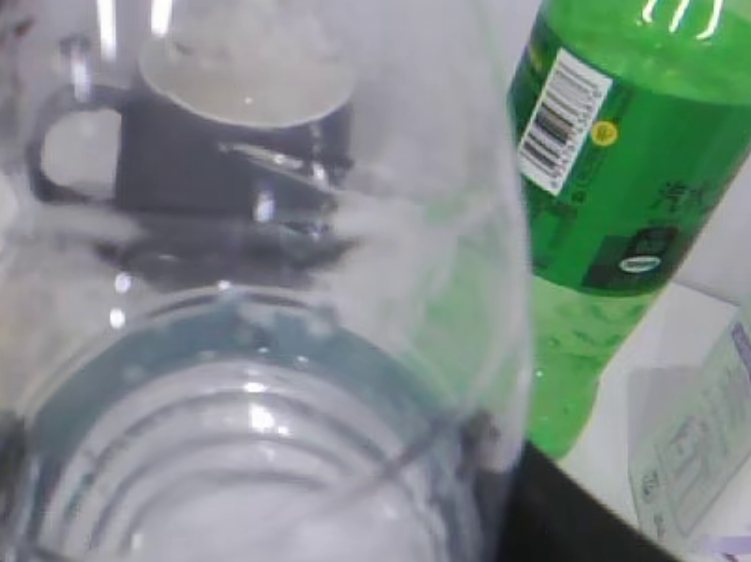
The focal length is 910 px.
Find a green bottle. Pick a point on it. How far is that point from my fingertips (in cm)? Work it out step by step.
Where the fingertips would meet: pixel (243, 483), depth ≈ 12.1 cm
Green bottle: pixel (643, 120), depth ≈ 20.7 cm
Ahead = object depth − fingertip depth = 20.7 − 12.1 = 8.6 cm
Right of the fingertips ≈ 8.9 cm
Down from the fingertips ≈ -6.4 cm
Total distance = √(ahead² + right² + down²) = √(8.6² + 8.9² + (-6.4)²) = 13.9 cm
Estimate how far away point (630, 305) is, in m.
0.243
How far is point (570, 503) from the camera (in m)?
0.093
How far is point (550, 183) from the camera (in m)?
0.227
